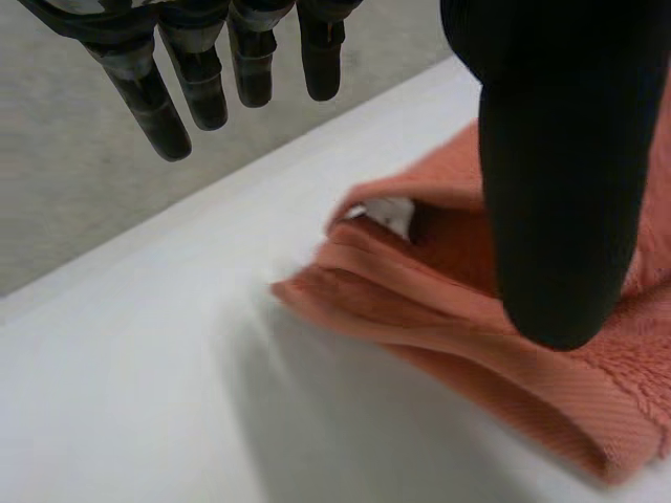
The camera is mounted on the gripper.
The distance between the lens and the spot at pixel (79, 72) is 541 mm.
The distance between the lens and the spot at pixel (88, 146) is 569 mm.
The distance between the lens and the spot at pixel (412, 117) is 614 mm.
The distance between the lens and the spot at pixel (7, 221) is 557 mm.
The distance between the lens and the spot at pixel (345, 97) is 705 mm.
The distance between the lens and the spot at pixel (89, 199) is 588 mm.
